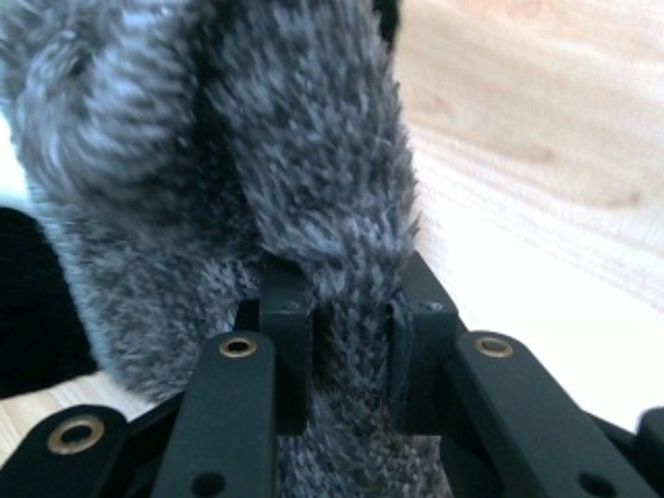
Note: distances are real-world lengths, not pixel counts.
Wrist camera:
Question: What's the distance between pixel 229,401 and pixel 640,100? A rough figure will do.
Answer: 194 millimeters

Question: What's the distance from my viewpoint to pixel 198,96? A rough figure will do.
Answer: 80 millimeters

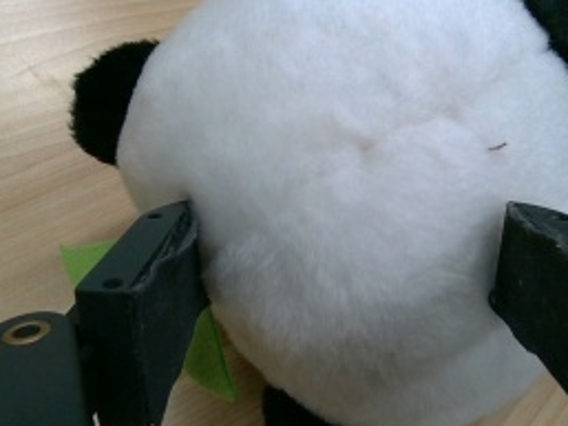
Question: What's the distance between the green felt leaf at 204,349 and pixel 348,296? A rough figure will do.
Answer: 54 millimeters

Question: What's the distance from my viewpoint to the green felt leaf at 204,349? A rough figure will do.
Answer: 141 millimeters

